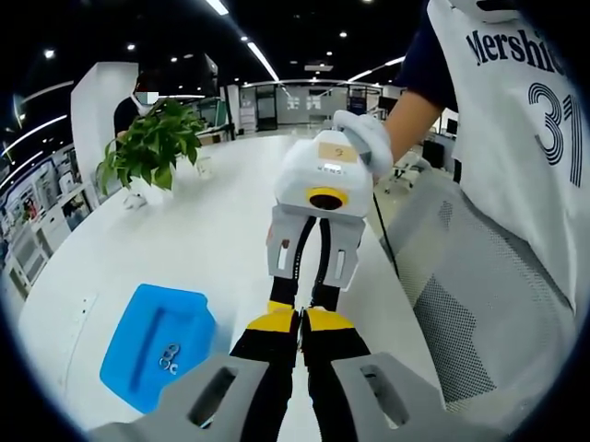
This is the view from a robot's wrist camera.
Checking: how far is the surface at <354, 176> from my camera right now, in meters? 0.119 m
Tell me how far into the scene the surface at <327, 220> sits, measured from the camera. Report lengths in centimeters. 17.4 cm
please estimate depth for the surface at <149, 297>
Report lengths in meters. 0.208 m
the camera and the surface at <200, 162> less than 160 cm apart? yes
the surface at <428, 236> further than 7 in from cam yes
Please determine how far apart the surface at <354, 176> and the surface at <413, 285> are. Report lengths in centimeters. 26.0 cm
